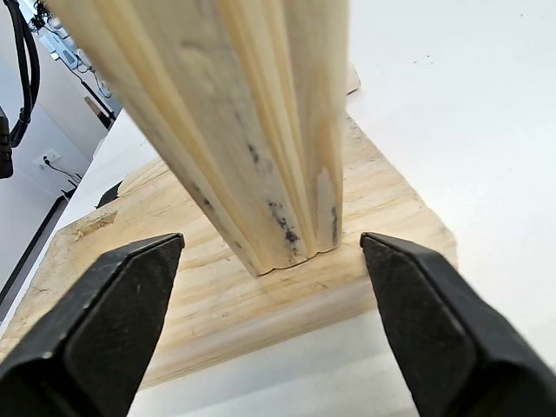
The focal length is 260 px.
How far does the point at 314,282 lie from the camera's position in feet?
0.34

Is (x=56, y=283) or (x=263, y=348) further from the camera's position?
(x=56, y=283)

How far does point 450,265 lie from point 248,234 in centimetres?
6.2

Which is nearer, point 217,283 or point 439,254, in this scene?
point 439,254

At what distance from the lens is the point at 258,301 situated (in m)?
0.11

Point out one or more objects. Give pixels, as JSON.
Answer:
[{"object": "leg", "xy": [235, 114]}]

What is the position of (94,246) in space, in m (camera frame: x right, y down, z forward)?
(-0.127, 0.014, 0.187)

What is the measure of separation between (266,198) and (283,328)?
53 millimetres

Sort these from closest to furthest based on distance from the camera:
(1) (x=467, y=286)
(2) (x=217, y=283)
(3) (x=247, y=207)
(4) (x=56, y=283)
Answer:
(1) (x=467, y=286)
(3) (x=247, y=207)
(2) (x=217, y=283)
(4) (x=56, y=283)

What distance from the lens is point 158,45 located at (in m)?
0.06

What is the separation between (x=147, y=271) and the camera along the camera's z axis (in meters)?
0.07

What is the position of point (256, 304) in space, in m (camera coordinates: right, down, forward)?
(-0.007, 0.032, 0.109)

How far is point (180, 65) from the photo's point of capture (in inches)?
2.49

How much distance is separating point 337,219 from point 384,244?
0.02 meters

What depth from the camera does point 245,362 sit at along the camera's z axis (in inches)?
4.24

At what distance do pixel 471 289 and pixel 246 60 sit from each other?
2.88 inches

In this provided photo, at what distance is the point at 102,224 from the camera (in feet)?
0.67

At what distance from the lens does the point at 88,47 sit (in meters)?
0.07
